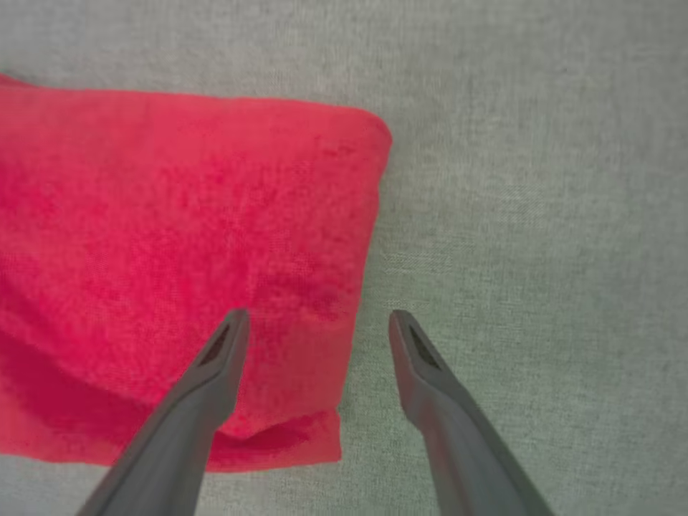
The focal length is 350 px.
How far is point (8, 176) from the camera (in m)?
0.143
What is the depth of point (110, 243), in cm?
14.3
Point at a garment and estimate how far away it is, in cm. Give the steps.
Location: (83, 217)
Endpoints: (84, 461), (126, 92)
Size in the image = √((126 - 84)² + (461 - 92)²) = 371 px
Actual size ≈ 14.7 cm
Depth = focal length × actual size / size in the image = 350 × 14.7 / 371 = 13.9 cm
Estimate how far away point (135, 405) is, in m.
0.145
